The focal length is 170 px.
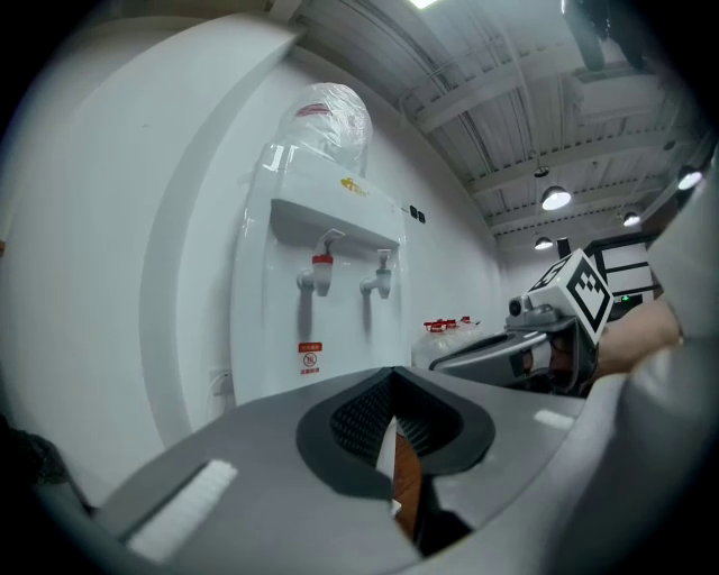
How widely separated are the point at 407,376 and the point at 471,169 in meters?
4.071

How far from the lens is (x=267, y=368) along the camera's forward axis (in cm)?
17.8

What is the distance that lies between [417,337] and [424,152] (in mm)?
2183

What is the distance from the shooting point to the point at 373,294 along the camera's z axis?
31.7cm

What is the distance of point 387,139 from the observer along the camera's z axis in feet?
4.048

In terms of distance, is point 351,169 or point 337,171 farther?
point 351,169

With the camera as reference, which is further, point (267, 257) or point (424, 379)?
point (267, 257)

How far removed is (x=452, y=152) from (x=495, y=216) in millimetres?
3126

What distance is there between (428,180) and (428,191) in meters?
0.196

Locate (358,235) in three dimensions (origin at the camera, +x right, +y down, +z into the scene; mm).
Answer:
(-5, -87, 284)

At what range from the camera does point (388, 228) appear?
0.314m

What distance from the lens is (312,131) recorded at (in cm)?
28.6

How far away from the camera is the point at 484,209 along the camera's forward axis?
3.858 metres

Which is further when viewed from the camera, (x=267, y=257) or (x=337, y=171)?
(x=337, y=171)

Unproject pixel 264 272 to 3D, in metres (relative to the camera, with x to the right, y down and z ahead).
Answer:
(-0.117, -0.016, 0.187)

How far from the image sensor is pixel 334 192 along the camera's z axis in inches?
9.32

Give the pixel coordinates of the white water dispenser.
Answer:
(327, 226)

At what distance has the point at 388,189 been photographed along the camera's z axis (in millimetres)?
1125
